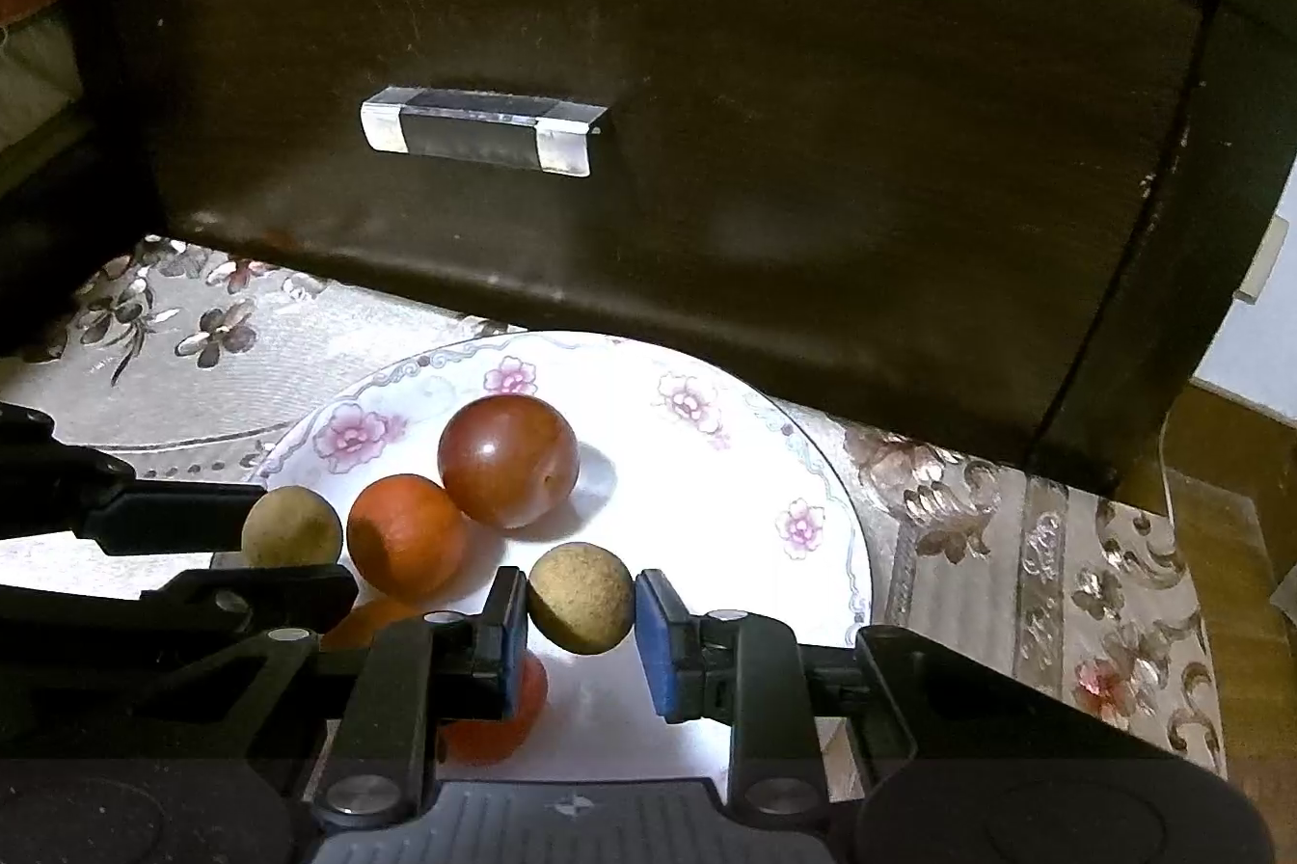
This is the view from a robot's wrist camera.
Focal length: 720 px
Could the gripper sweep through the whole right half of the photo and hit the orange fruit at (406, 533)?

no

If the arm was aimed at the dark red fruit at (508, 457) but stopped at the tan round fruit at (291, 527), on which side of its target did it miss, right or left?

left

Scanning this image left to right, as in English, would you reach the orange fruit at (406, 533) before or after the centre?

before

